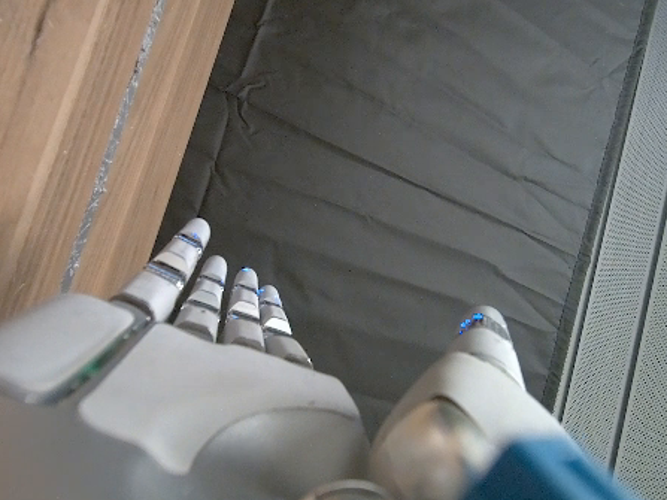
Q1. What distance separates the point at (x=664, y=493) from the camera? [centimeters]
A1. approximately 108.6cm

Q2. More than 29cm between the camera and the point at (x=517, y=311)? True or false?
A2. true

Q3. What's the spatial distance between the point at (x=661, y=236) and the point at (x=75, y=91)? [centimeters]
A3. approximately 175.5cm

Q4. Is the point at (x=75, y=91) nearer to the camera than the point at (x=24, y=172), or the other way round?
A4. the point at (x=24, y=172)

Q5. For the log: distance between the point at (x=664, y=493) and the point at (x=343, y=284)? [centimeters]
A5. approximately 125.6cm

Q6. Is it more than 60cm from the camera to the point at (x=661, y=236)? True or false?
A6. true

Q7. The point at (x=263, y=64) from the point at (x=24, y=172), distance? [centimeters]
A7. approximately 47.7cm

